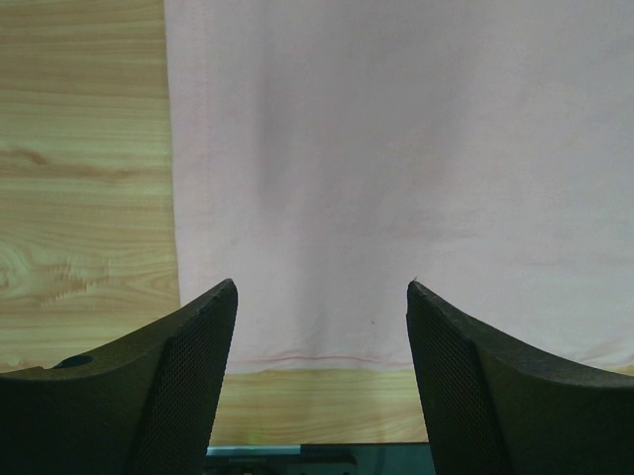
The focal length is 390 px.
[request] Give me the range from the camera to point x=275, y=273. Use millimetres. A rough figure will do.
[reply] 293 mm, roughly.
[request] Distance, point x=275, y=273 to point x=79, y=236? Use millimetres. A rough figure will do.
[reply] Approximately 143 mm.
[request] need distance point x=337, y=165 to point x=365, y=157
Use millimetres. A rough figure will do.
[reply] Looks like 20 mm.
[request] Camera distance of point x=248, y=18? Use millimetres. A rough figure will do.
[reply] 232 mm.
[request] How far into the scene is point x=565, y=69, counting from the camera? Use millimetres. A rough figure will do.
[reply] About 251 mm.
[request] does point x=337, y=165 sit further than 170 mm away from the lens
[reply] yes
